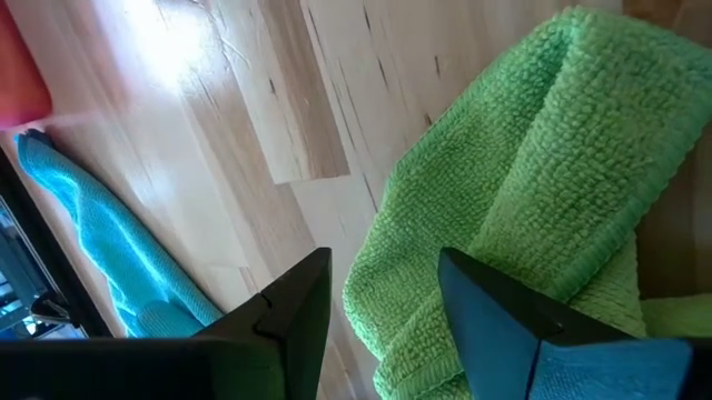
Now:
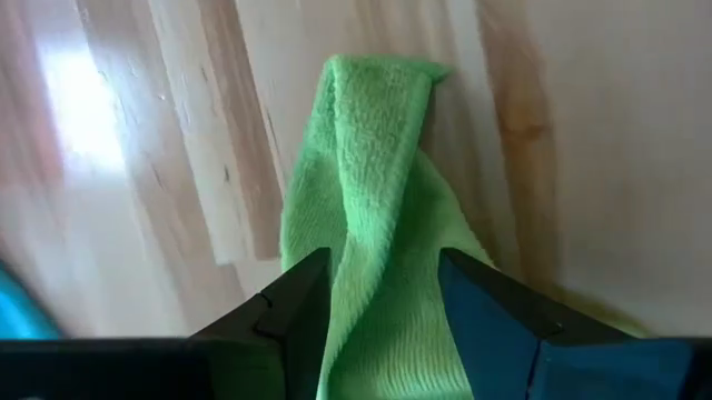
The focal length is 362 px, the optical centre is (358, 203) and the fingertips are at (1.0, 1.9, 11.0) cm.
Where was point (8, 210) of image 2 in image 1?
[95, 134]
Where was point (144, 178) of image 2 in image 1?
[195, 95]
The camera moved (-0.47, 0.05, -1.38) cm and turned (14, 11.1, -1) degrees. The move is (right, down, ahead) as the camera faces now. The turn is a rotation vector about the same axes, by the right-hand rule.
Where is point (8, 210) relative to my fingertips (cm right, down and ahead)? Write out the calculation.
Match in image 1: (95, 134)
Lens distortion: small
Without the rotation = (95, 134) rotated by (-14, -11.1, 1) degrees = (-23, 213)
Disparity in x = -23 − 8 = -31 px
Pixels from centre = -23 − 358 = -381 px
Depth = (focal length × move right − pixels from centre × move ahead) / disparity = (362 × (-0.47) − (-381) × (-1.38)) / (-31) = (-170.14 − 525.78) / (-31) = -695.92 / (-31) = 22.4 cm
Right of the camera ≈ -22.0 cm
Down from the camera ≈ 0.5 cm
Offset = (right, down, depth) − fingertips = (-22.0, 0.5, 22.4) − (1.0, 1.9, 11.0) = (-23.0, -1.4, 11.4) cm
Between the fingers? no
